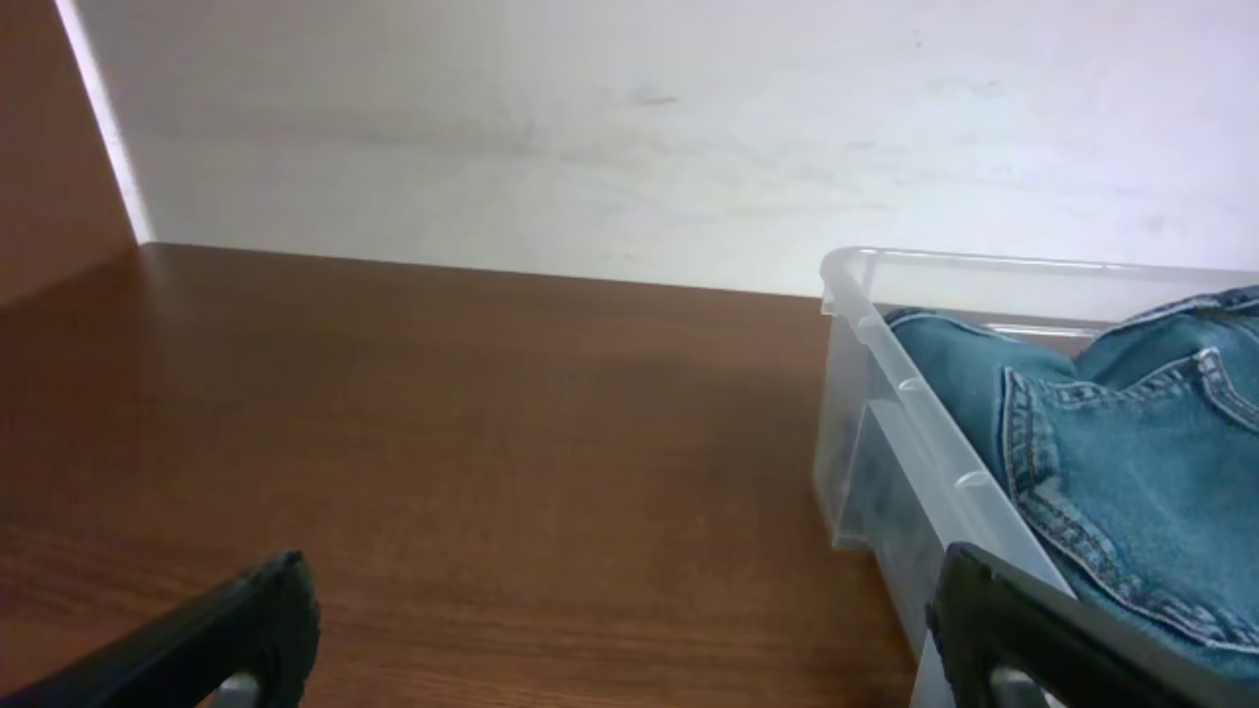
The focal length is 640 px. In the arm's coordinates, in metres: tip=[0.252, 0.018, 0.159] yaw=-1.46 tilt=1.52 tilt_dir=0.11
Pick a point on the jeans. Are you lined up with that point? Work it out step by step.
Jeans: pixel (1130, 463)
Spot straight below the gripper: below the image
Offset right in the image ~ 0.210 m
Offset up in the image ~ 0.140 m
Image right, in the arm's axes = (cos(yaw), sin(yaw)) = (cos(-1.46), sin(-1.46)) = (0.111, -0.994)
Image up, in the arm's axes = (-sin(yaw), cos(yaw)) = (0.994, 0.111)
Move = offset right * image right + offset up * image up = 0.210 * (0.111, -0.994) + 0.140 * (0.994, 0.111) = (0.162, -0.193) m
Target = tip + move = (0.252, 0.018) + (0.162, -0.193) = (0.414, -0.175) m
Length of the move = sqrt(0.162**2 + (-0.193)**2) = 0.252 m
Lined up (within 0.02 m)? 0.252 >= 0.02, so no
